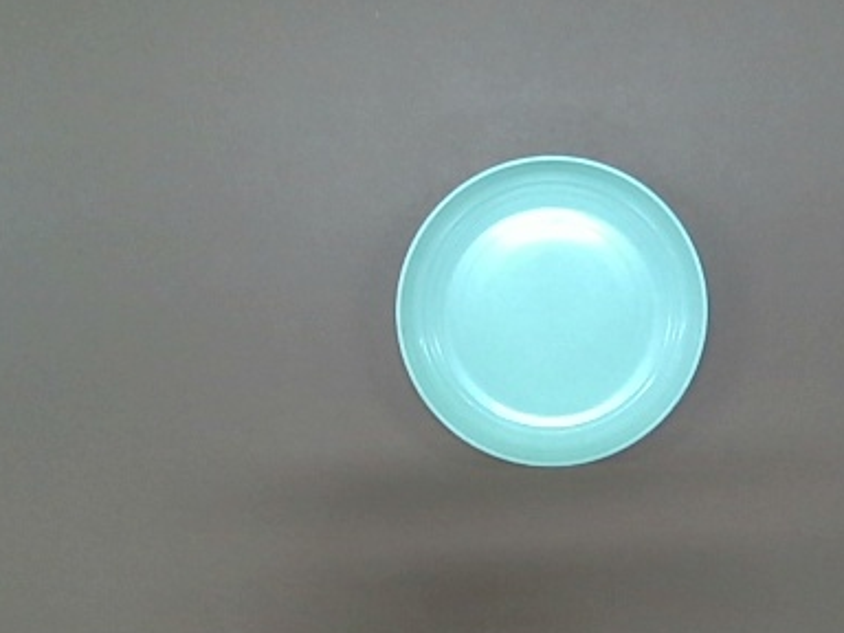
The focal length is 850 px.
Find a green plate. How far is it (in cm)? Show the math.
Location: (552, 284)
Endpoints: (396, 311), (706, 311)
Apparent span = 706 − 396 = 310 px
Physical span ≈ 19.7 cm
Distance from the camera = focal length × physical span ÷ apparent span = 850 × 19.7 ÷ 310 = 54.0 cm
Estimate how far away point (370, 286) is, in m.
0.567
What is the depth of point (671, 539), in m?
0.588
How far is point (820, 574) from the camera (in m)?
0.590
